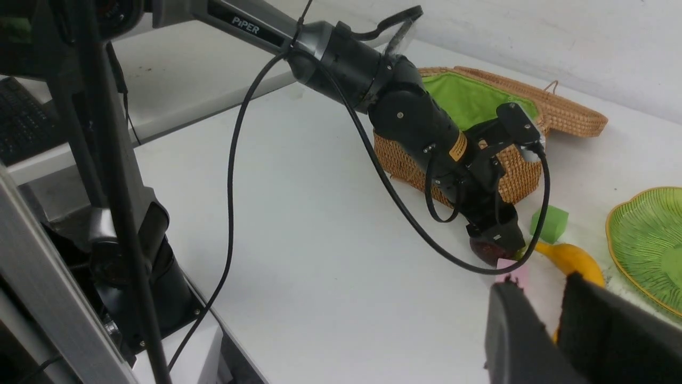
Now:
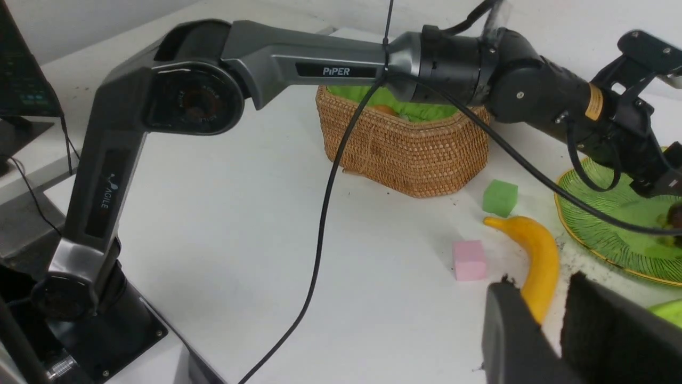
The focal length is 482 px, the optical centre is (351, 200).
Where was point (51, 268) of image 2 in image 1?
[105, 232]
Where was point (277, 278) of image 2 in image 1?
[315, 274]
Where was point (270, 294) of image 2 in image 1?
[307, 288]
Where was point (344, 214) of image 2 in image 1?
[387, 220]
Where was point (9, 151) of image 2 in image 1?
hidden
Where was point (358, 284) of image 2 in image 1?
[395, 290]
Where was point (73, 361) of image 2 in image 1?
[115, 327]
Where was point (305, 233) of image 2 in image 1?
[346, 234]
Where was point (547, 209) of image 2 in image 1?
[596, 241]
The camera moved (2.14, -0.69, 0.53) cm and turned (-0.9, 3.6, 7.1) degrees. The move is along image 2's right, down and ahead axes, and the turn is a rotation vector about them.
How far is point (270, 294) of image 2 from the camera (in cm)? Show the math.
In image 1: (307, 288)
Lens distortion: small
With the camera's turn undone = (307, 288) rotated by (0.9, -3.6, -7.1) degrees = (287, 287)
Parallax in x = 287 − 270 = 17 px
Pixels from centre = 287 − 351 = -64 px
Depth = (focal length × move right − pixels from centre × move ahead) ÷ parallax = (482 × 2.14 − (-64) × 0.53) ÷ 17 = (1031.48 − (-33.92)) ÷ 17 = 1065.4 ÷ 17 = 62.7 cm
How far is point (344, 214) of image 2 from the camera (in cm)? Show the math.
In image 1: (387, 220)
Lens distortion: small
With the camera's turn undone = (387, 220) rotated by (0.9, -3.6, -7.1) degrees = (358, 210)
Parallax in x = 358 − 344 = 14 px
Pixels from centre = 358 − 351 = 7 px
Depth = (focal length × move right − pixels from centre × move ahead) ÷ parallax = (482 × 2.14 − 7 × 0.53) ÷ 14 = (1031.48 − 3.71) ÷ 14 = 1027.77 ÷ 14 = 73.4 cm
